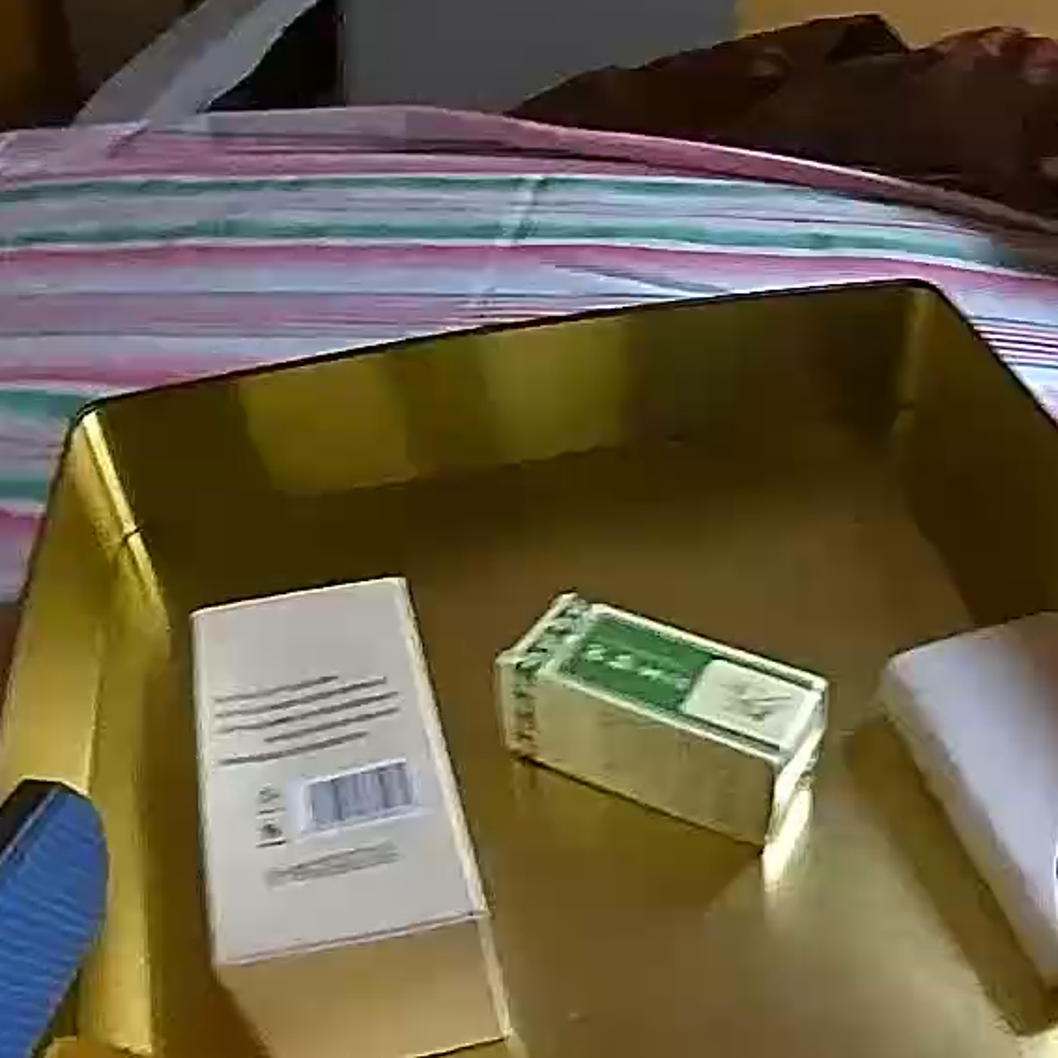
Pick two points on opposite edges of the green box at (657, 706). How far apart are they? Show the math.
Physical span ≈ 4.3 cm
Edges: (623, 800), (684, 633)
Span in pixels = √((684 − 623)² + (800 − 633)²) = 178 px
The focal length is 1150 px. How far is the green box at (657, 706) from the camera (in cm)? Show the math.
Distance from the camera = focal length × physical span ÷ span in pixels = 1150 × 4.3 ÷ 178 = 27.8 cm
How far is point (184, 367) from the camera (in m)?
0.43
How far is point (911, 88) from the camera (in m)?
0.54
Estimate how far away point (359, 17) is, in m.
1.03
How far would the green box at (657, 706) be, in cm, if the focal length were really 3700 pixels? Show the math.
Distance from the camera = focal length × physical span ÷ span in pixels = 3700 × 4.3 ÷ 178 = 89.4 cm
